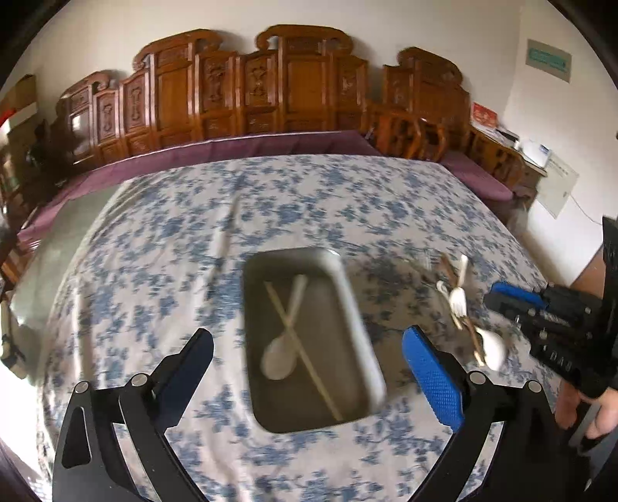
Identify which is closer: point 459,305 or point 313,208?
point 459,305

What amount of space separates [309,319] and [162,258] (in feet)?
0.864

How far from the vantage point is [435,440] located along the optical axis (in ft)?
0.611

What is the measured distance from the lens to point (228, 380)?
0.233 m

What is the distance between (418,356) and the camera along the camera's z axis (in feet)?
0.302

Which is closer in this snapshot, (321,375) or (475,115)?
(321,375)

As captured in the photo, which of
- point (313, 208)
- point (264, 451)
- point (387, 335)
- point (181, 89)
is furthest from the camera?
point (181, 89)

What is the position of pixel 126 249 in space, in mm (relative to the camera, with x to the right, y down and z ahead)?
(-346, -25, 354)

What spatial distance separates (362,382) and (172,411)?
224 millimetres

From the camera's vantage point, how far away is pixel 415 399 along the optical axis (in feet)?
0.735

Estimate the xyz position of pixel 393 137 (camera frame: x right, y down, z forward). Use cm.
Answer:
(36.8, -54.6, 88.8)

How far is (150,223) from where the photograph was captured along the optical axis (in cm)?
40.6

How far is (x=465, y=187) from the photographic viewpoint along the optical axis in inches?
24.39

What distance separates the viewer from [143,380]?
6.1 centimetres

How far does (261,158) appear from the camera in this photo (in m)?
0.608

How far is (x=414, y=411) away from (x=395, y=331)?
109mm
